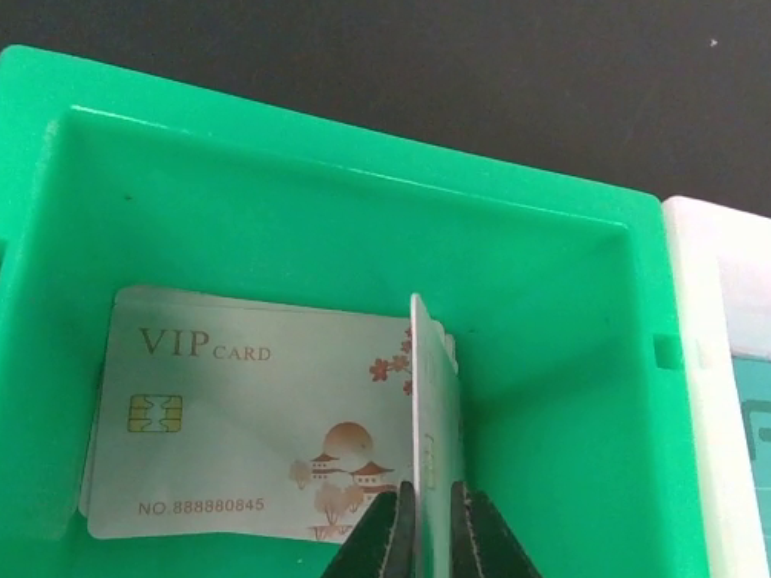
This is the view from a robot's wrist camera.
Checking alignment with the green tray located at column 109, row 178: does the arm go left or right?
The green tray located at column 109, row 178? left.
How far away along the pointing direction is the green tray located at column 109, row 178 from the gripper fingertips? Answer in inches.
Approximately 1.2 in.
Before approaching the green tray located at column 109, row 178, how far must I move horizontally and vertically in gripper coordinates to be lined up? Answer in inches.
The gripper should go 2.2 in left and 1.9 in up.
